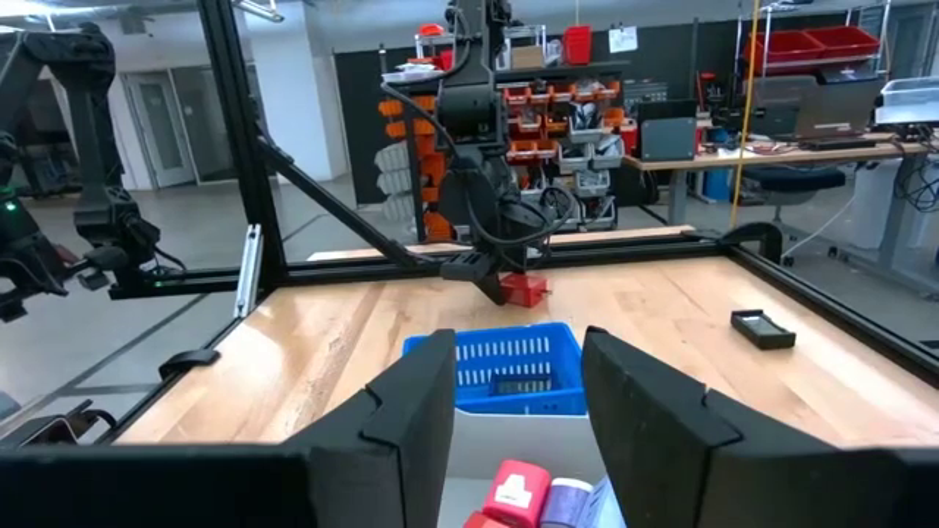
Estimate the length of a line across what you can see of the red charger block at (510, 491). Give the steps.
Real span ≈ 3.3 cm
Endpoints: (491, 485), (543, 502)
Span in the image = sqrt((543 - 491)^2 + (502 - 485)^2) = 55 px
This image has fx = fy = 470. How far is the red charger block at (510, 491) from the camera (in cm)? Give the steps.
Depth = focal length * real span / span in the image = 470 * 3.3 / 55 = 28.2 cm
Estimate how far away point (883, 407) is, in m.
0.372
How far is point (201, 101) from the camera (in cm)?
461.5
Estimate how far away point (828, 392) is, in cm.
39.5
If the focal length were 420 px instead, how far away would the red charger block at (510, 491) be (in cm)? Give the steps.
Depth = focal length * real span / span in the image = 420 * 3.3 / 55 = 25.2 cm
